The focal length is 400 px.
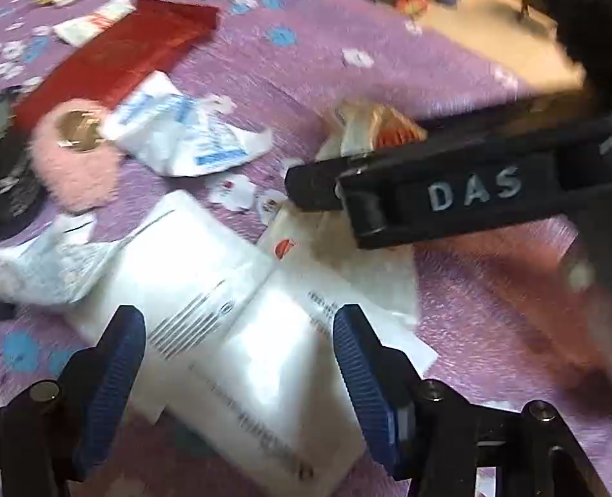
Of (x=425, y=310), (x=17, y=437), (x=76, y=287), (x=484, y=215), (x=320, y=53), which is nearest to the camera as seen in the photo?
(x=17, y=437)

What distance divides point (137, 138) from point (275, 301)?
0.343 ft

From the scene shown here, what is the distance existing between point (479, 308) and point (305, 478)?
0.101 m

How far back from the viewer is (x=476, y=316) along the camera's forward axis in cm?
16.2

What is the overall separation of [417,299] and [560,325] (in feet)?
0.262

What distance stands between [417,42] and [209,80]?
17.6 cm

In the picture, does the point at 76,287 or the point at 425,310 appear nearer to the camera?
the point at 76,287

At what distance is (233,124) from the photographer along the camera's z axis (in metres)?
0.216

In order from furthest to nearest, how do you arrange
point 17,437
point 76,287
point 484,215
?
point 76,287, point 484,215, point 17,437

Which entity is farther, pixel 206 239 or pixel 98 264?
pixel 206 239

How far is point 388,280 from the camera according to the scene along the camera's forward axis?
0.550 feet

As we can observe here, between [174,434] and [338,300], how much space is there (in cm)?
8.1

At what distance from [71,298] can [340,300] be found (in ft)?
0.348

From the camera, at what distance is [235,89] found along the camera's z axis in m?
0.234

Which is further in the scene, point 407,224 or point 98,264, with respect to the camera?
point 98,264

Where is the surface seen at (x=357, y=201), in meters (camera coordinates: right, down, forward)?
(0.012, -0.011, 0.090)

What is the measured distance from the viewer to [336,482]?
0.123 meters

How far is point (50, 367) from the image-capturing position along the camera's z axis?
13.0 cm

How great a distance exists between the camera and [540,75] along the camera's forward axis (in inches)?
65.79

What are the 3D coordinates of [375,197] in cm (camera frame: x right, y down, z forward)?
(1.6, -1.1, 8.9)

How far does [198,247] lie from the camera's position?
0.163m

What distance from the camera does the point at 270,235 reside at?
0.175 metres

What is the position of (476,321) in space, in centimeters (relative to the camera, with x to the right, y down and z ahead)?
(7.5, 3.3, 16.1)
